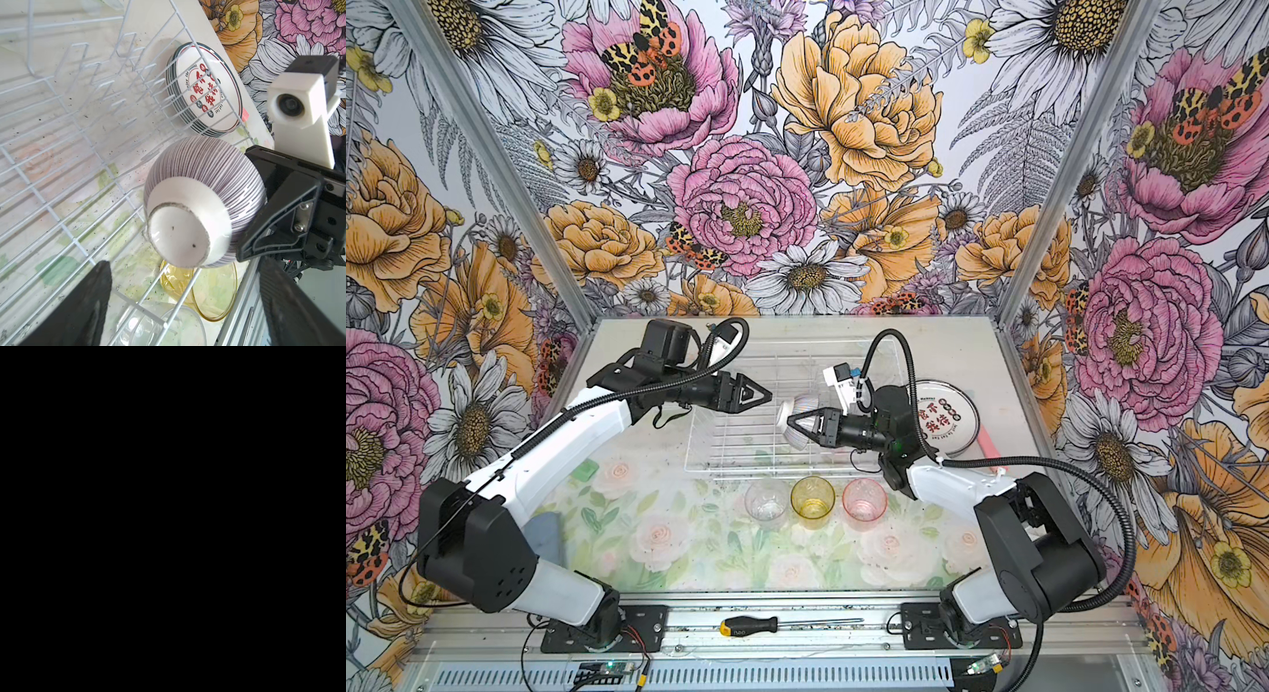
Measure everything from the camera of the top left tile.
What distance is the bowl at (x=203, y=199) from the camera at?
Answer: About 13.2 cm
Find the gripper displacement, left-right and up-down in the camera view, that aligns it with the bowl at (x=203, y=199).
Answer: 1.1 cm to the right; 0.4 cm up
